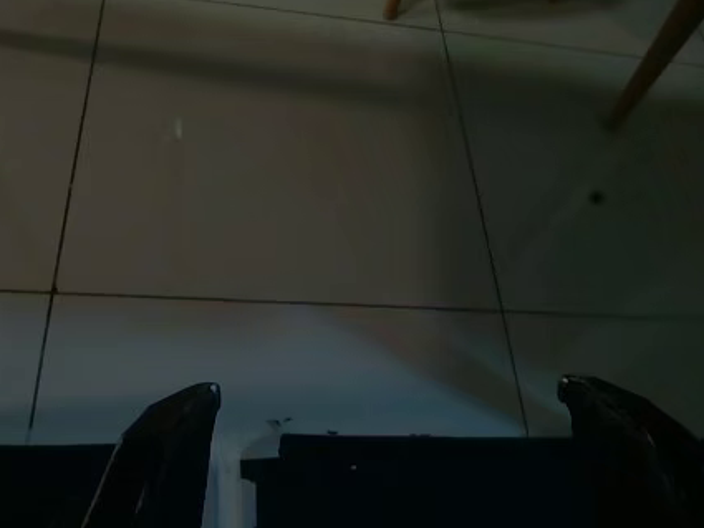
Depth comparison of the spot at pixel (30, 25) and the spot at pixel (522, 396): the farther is the spot at pixel (30, 25).
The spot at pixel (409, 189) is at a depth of 87.7 cm.
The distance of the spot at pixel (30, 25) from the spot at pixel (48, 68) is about 7.5 cm.
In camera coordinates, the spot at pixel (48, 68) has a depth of 83.7 cm.
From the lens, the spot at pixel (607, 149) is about 99.3 cm away.
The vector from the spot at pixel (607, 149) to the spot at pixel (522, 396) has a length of 44.2 cm.
